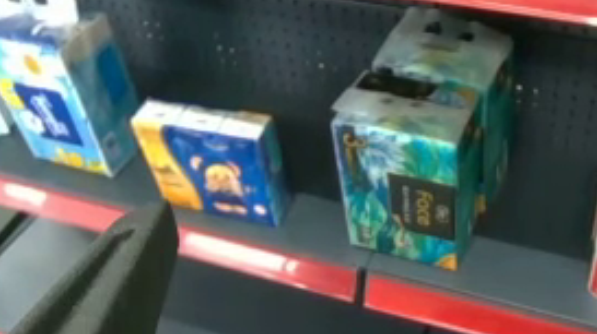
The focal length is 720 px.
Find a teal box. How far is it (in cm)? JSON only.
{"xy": [57, 68], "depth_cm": 80.2}
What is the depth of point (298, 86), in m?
0.993
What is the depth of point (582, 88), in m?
0.850
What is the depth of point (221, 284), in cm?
121.0
